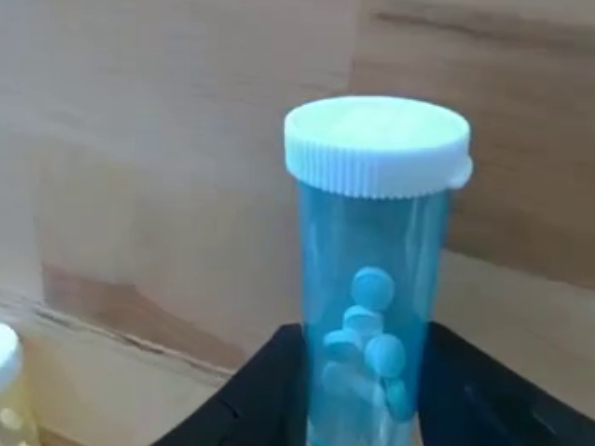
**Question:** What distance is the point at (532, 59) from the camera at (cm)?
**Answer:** 8.7 centimeters

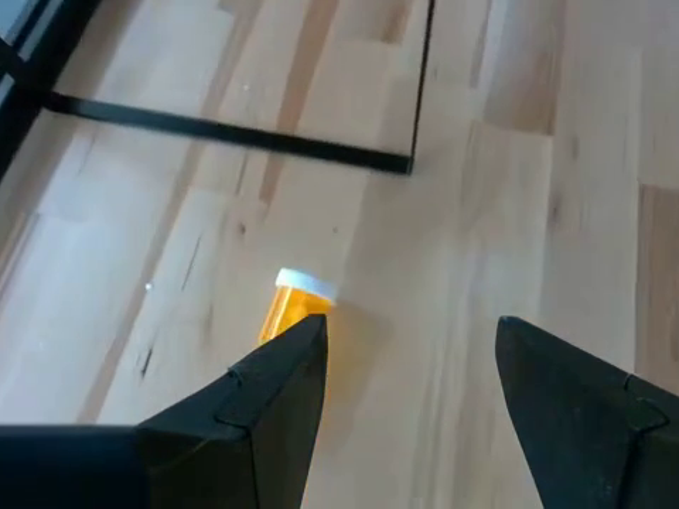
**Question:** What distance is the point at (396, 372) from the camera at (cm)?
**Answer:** 19.3 centimeters

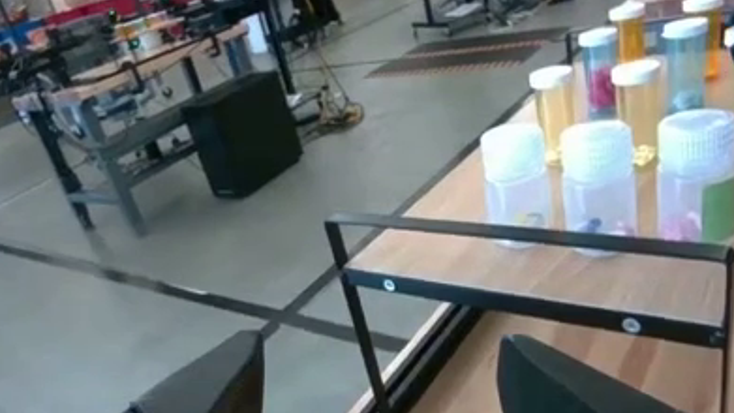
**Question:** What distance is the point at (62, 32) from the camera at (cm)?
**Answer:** 330.9 centimeters

